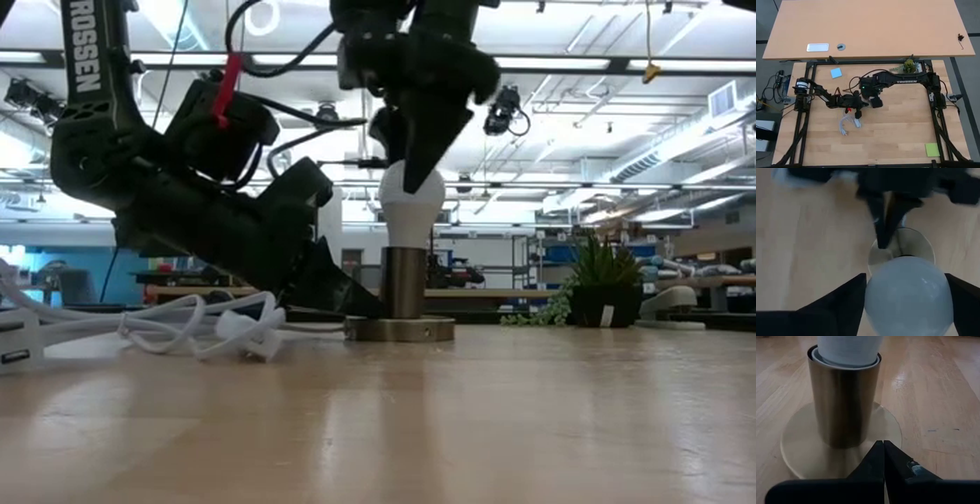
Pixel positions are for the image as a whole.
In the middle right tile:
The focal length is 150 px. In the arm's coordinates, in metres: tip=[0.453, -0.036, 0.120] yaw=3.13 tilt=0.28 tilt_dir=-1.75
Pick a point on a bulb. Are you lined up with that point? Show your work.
Bulb: pixel (907, 286)
Going straight down, the gripper lands at: (903, 278)
Gap right in the image ≈ -0.001 m
Gap up in the image ≈ 0.001 m
Image right, in the arm's axes = (cos(yaw), sin(yaw)) = (cos(3.13), sin(3.13)) = (-1.000, 0.012)
Image up, in the arm's axes = (-sin(yaw), cos(yaw)) = (-0.012, -1.000)
Move = gap right × image right + gap up × image up = -0.001 × (-1.000, 0.012) + 0.001 × (-0.012, -1.000) = (0.001, -0.001) m
Target = tip + move = (0.453, -0.036) + (0.001, -0.001) = (0.454, -0.037) m
Length of the move = √(0.001² + (-0.001)²) = 0.001 m
Lined up (within 0.02 m)? 0.001 < 0.02, so yes
